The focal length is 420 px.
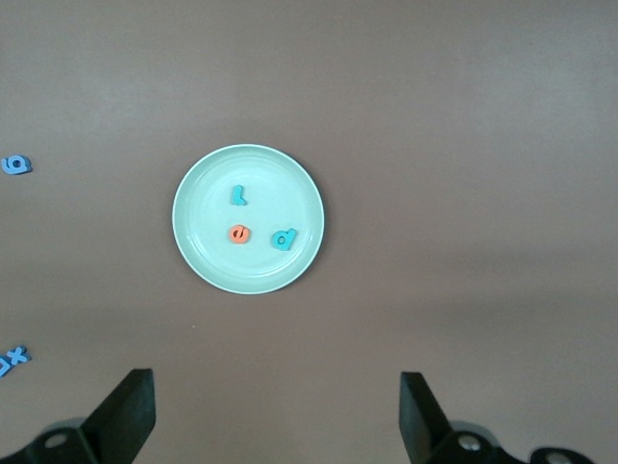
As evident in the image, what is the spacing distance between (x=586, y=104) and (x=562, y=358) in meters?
0.353

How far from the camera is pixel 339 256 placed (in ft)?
1.900

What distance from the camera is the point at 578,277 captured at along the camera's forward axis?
1.893 ft

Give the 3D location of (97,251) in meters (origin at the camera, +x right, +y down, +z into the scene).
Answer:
(-0.297, 0.027, 0.585)

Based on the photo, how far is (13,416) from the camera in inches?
24.92

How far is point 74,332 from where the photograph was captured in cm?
60.7

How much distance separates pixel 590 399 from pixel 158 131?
722 mm

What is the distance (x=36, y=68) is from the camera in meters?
0.544

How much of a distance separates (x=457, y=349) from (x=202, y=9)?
576mm

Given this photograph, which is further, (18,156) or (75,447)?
(18,156)

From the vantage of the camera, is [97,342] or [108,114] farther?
[97,342]

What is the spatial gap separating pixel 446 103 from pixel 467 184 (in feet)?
0.361

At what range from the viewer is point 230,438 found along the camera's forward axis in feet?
2.070

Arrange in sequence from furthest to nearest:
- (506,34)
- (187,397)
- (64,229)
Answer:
(187,397) → (64,229) → (506,34)

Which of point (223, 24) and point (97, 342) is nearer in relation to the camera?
point (223, 24)

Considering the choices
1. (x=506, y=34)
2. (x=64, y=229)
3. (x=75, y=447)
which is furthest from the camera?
(x=64, y=229)

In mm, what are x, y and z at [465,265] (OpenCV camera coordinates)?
(216, 46, 577)

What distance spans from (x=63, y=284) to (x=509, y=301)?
0.634 m

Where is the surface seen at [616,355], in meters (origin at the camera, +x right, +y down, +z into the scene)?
(0.440, 0.177, 0.595)

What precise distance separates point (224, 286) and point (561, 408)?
1.710ft

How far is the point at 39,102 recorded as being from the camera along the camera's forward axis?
55.2 centimetres

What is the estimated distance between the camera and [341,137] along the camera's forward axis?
552mm

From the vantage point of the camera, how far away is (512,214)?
1.851 feet
